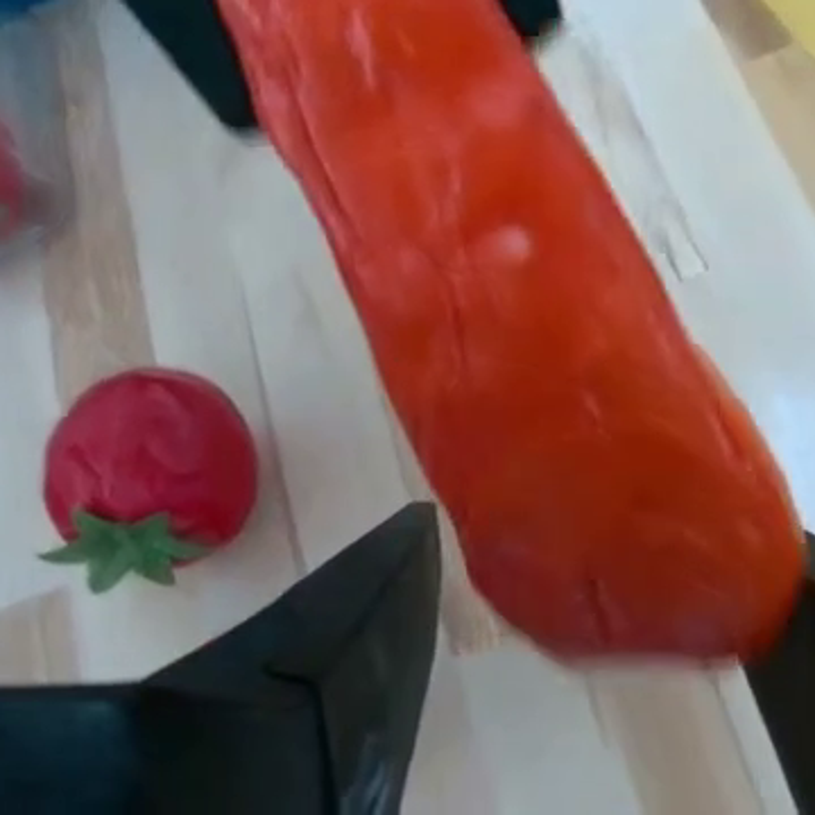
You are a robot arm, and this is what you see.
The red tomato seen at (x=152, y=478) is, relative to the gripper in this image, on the left.
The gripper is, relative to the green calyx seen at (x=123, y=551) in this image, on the right.
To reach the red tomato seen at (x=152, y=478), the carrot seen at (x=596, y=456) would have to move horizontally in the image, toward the left.
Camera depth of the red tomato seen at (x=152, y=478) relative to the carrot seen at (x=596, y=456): farther.
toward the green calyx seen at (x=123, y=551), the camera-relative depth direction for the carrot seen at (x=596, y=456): farther
